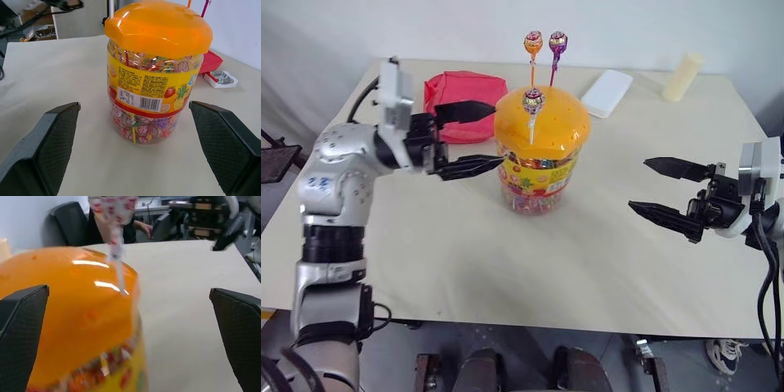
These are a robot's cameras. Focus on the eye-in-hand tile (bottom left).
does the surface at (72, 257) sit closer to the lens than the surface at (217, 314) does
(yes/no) No.
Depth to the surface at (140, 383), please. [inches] Approx. 8.5 inches.
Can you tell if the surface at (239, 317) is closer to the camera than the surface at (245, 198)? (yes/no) Yes.
